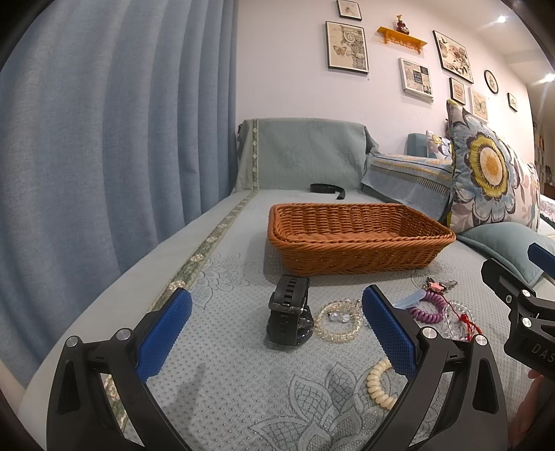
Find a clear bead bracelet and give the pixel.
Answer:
(342, 323)

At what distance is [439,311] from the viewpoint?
18.4 centimetres

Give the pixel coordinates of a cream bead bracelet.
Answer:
[380,383]

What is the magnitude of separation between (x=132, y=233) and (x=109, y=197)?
4.42 inches

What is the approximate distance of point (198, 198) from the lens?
2.599 ft

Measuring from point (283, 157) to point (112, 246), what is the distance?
40.70 inches

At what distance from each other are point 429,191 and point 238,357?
2.381ft

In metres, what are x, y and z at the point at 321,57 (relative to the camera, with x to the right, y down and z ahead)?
(0.317, -1.220, 1.128)

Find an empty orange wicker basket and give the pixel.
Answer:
(357, 239)

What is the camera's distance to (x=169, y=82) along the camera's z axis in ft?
1.614

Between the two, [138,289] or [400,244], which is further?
[138,289]

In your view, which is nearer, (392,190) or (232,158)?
(392,190)

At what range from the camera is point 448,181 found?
49.2cm

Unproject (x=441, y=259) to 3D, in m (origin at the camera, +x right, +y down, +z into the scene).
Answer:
(0.309, 0.056, 0.309)

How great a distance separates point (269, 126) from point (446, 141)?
122.2 cm

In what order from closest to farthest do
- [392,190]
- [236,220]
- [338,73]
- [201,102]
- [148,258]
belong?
[148,258] → [236,220] → [201,102] → [392,190] → [338,73]

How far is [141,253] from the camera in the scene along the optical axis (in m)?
0.465

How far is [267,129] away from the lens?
3.931ft

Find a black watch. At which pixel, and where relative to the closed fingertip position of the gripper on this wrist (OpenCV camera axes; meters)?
(290, 319), offset (0.010, 0.034, 0.021)

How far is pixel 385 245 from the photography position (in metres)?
0.233

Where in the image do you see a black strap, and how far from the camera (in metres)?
(326,189), 1.093 metres

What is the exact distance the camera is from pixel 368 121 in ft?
4.165

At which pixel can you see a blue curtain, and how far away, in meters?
(104, 139), 0.314 meters
